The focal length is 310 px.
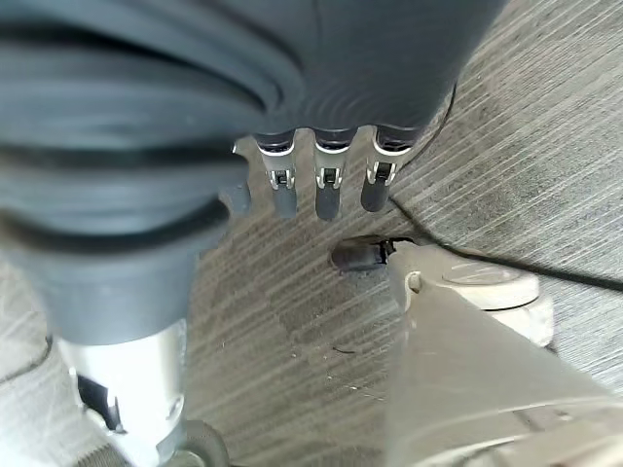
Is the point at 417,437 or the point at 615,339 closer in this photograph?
the point at 417,437

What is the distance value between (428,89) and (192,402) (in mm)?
880

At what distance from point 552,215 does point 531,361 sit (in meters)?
0.485

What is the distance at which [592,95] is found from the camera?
473 millimetres

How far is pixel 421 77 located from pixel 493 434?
0.132 meters

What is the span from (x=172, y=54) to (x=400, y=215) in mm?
577

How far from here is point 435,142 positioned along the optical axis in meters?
0.541

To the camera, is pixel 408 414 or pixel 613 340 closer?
pixel 408 414

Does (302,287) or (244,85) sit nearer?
(244,85)

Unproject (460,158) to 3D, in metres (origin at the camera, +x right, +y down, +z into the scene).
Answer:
(0.287, -0.162, 0.536)

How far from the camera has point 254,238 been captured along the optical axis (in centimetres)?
66.2

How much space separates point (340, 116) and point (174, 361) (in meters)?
0.077

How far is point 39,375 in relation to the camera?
3.009 ft

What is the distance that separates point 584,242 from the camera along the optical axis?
1.682 ft

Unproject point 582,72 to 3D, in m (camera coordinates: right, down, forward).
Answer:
(0.446, -0.279, 0.471)

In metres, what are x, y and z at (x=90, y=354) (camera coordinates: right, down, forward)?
(-0.039, 0.019, 0.058)

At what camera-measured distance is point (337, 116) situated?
0.087m

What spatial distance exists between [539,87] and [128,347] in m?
0.665

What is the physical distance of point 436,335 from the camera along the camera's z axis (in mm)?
231

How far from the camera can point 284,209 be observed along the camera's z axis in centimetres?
19.5

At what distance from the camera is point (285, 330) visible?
0.685 metres

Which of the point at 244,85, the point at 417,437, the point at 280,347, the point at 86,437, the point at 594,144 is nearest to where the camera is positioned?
the point at 244,85

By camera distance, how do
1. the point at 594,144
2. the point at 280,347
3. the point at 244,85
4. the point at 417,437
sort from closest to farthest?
the point at 244,85 → the point at 417,437 → the point at 594,144 → the point at 280,347
